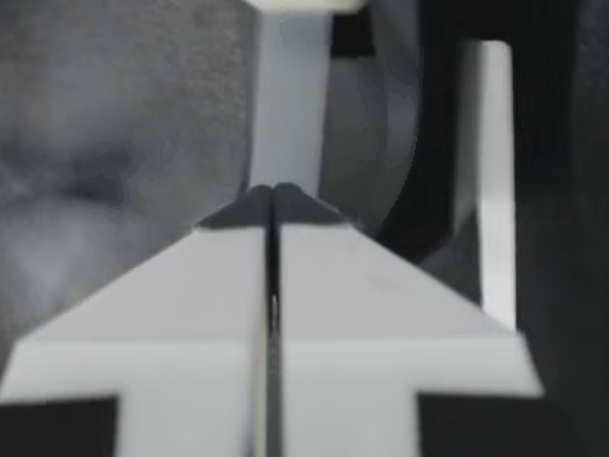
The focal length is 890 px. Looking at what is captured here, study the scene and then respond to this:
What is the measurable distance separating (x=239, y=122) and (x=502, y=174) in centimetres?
9.0

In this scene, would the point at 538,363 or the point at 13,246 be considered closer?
the point at 538,363

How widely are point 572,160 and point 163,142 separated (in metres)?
0.143

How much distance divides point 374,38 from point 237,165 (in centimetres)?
9.6

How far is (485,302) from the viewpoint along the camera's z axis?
0.251 meters

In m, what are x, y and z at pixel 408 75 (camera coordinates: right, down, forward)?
(0.024, -0.035, 0.205)

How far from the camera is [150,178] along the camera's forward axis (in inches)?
12.44

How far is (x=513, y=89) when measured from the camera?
23.2 cm

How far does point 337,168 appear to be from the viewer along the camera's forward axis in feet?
0.688

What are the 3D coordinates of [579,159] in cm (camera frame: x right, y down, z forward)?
(6.9, -1.8, 22.6)

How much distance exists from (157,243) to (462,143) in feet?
0.445

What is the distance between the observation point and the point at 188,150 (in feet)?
0.991

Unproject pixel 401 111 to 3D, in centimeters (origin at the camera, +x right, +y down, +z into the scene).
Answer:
(2.3, -2.7, 20.8)

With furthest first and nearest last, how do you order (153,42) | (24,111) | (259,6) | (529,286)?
(24,111), (153,42), (529,286), (259,6)

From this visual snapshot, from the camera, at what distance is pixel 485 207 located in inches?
9.61

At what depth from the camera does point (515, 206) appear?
24.0 centimetres

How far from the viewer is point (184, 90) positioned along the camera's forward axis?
11.68 inches

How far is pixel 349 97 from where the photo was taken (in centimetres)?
21.4

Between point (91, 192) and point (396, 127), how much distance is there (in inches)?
6.48

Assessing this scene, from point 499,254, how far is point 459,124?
0.042 metres

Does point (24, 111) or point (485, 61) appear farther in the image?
point (24, 111)

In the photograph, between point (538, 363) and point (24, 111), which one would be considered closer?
point (538, 363)

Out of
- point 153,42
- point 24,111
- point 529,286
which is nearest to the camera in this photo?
point 529,286
